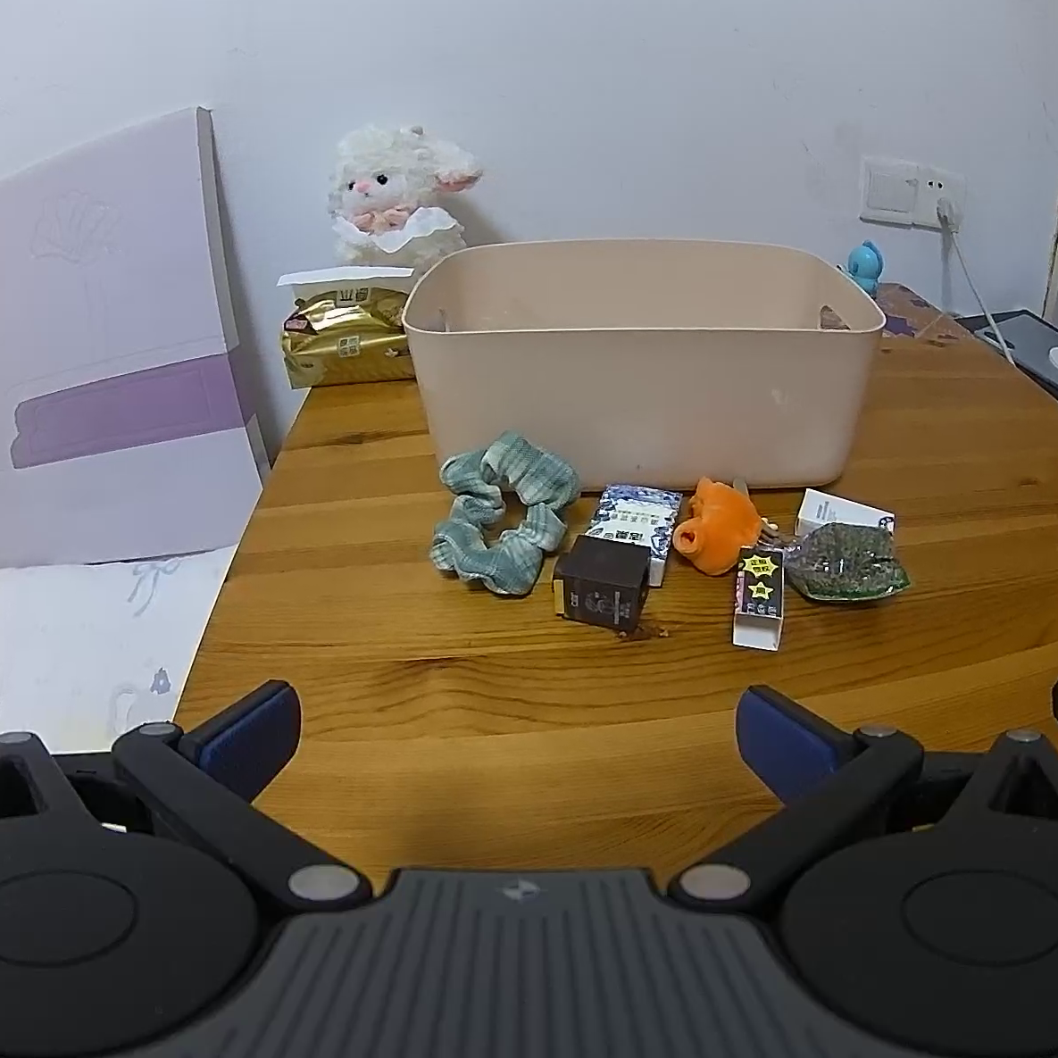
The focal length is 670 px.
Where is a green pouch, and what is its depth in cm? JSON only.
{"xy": [845, 563], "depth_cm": 32.5}
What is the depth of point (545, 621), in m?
0.348
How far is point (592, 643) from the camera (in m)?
0.333
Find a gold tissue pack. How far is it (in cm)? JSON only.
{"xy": [340, 334], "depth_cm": 57.9}
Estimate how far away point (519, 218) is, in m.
0.730
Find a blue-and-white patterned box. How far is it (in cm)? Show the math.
Pixel: (635, 518)
Opposite edges: (590, 522), (671, 541)
Apparent span = sqrt((671 - 590)^2 + (541 - 522)^2) = 83 px
Real span: about 4.7 cm
Distance = focal length * real span / apparent span = 670 * 4.7 / 83 = 37.9 cm
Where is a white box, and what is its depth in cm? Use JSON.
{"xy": [845, 511], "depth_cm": 37.6}
